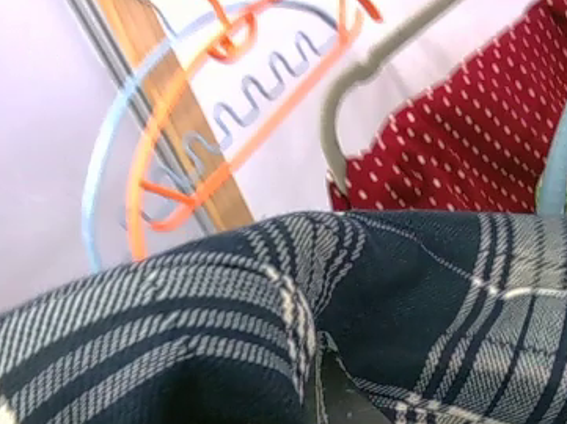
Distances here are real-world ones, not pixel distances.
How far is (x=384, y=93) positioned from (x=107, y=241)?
0.50m

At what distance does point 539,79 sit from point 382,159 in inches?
6.51

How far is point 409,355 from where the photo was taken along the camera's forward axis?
0.490ft

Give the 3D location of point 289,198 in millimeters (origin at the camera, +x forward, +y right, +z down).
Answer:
(1035, 11, -21)

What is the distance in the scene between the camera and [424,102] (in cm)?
40.6

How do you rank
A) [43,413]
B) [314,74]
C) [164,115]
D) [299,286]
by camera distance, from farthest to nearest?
1. [314,74]
2. [164,115]
3. [299,286]
4. [43,413]

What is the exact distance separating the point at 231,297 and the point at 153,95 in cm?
51.4

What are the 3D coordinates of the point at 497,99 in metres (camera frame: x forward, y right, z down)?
(0.431, 0.150, -0.078)

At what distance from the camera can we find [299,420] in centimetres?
8.9

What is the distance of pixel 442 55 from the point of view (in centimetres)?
73.9

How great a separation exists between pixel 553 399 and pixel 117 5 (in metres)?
0.51

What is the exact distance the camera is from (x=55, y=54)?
93.0 cm

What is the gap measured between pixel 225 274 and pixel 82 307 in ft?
0.07

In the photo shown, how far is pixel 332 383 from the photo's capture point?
0.340ft

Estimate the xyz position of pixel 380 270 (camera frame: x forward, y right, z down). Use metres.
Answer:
(0.149, 0.024, 0.014)

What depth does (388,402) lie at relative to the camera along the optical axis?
0.15 metres

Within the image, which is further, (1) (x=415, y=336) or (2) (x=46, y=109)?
(2) (x=46, y=109)

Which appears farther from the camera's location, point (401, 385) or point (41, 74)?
point (41, 74)

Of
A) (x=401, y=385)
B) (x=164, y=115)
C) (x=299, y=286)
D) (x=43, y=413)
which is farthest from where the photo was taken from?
(x=164, y=115)

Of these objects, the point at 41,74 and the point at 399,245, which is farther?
the point at 41,74

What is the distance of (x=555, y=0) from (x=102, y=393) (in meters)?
0.49

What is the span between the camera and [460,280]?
0.16 metres

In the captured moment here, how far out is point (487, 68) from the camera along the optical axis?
1.439ft
